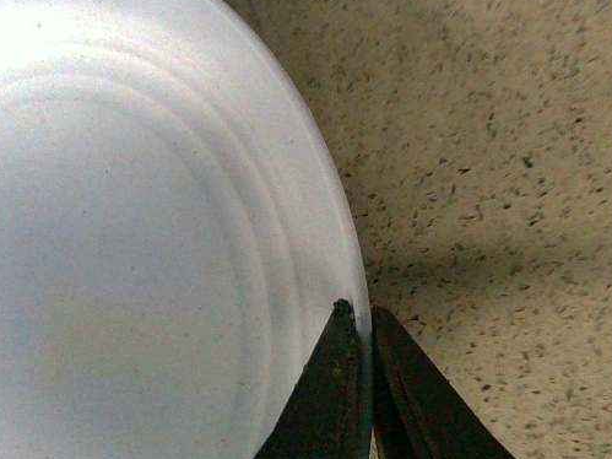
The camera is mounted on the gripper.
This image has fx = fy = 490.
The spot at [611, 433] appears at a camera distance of 0.141 m.
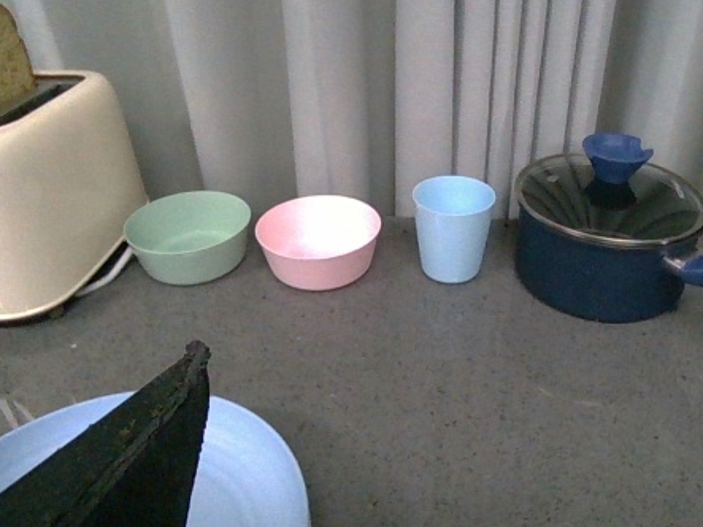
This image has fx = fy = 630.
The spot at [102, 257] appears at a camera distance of 0.606 m.
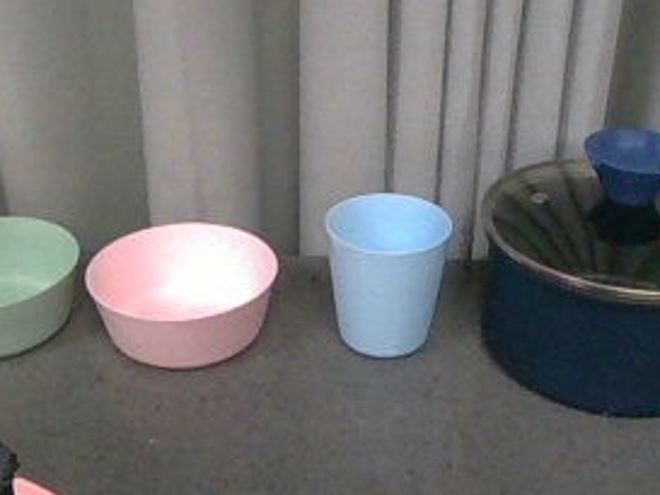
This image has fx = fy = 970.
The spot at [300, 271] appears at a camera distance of 0.674 m.
